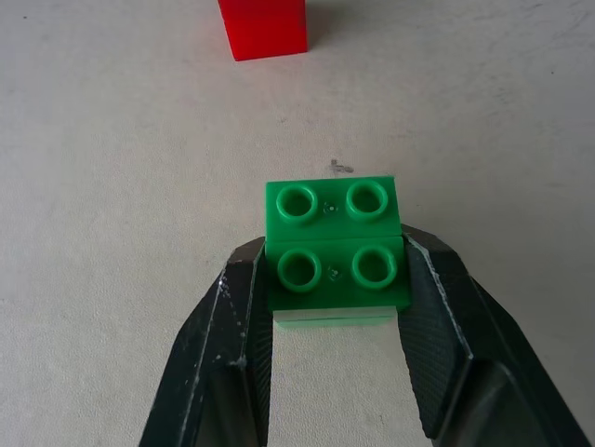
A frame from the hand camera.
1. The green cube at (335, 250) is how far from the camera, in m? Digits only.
0.086
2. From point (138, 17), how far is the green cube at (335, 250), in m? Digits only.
0.148
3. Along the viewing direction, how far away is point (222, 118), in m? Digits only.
0.141
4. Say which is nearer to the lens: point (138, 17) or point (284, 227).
point (284, 227)
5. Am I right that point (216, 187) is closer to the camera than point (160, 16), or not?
yes
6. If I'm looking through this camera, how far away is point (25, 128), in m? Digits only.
0.149
